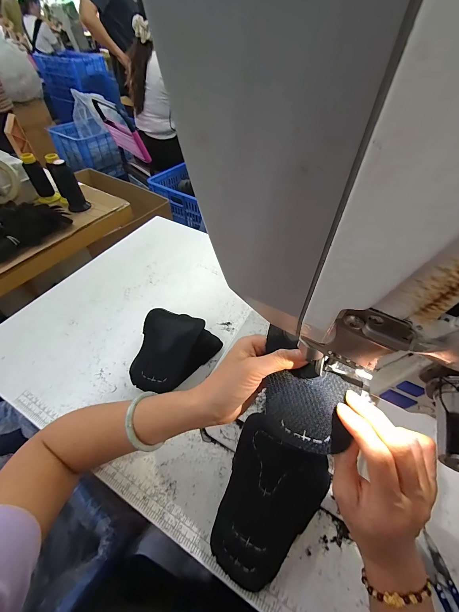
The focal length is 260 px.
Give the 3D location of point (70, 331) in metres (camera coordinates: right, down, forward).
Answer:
(-0.296, 0.047, 0.481)

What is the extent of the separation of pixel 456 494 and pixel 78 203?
0.945m

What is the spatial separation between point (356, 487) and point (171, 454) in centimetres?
24.4

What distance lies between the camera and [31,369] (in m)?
0.431

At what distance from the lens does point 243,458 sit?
32.0 cm

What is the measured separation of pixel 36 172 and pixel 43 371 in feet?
1.859

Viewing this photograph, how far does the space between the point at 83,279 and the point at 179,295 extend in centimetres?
20.9

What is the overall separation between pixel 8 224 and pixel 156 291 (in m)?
0.374

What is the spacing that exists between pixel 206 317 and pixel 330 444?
341 millimetres

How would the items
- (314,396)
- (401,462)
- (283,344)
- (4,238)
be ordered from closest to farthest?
(401,462) < (314,396) < (283,344) < (4,238)

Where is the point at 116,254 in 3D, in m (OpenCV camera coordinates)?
(-0.269, -0.122, 0.615)

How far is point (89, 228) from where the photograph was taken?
690mm

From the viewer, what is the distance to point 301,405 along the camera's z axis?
0.231 m

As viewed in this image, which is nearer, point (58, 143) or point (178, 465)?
point (178, 465)

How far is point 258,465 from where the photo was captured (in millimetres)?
313

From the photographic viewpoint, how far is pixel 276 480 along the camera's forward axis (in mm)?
304

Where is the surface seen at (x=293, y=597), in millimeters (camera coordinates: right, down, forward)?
(68, 310, 275)

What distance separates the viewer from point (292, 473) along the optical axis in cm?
30.6

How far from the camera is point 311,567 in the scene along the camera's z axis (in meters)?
0.290

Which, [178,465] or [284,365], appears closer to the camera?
[284,365]

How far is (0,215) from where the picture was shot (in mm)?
565

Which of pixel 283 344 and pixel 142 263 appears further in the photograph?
pixel 142 263

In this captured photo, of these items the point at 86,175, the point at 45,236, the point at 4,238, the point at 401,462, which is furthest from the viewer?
the point at 86,175
